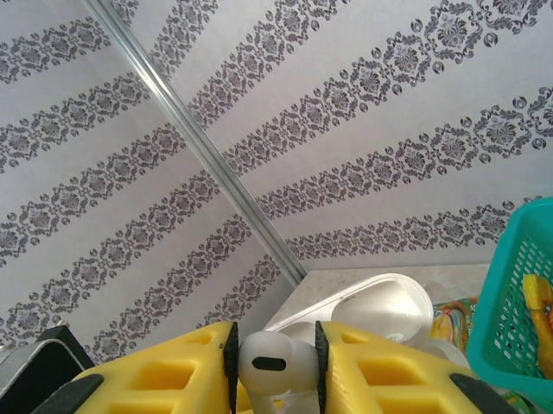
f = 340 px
### Tell me how far into the scene the white earbud at (x=266, y=362) sits, measured from the camera.
[1] 5.7 inches
[2] 3.3 inches
[3] 9.8 inches
[4] 17.1 inches
[2]

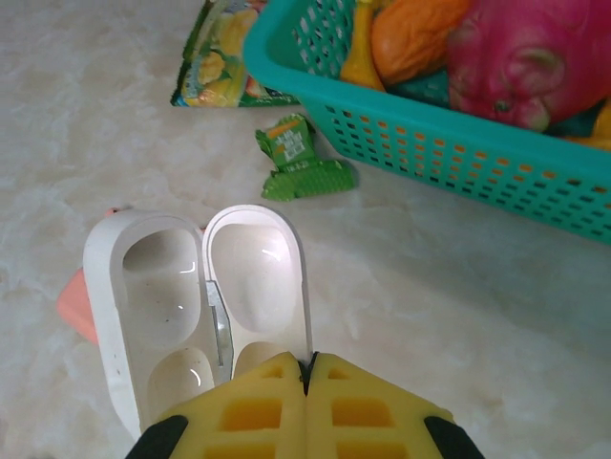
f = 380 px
### Tell me how far into the scene the white case at (x=201, y=288) sits, measured from the camera.
[1] 2.0 inches
[2] 10.6 inches
[3] 6.1 inches
[4] 3.5 inches
[4]

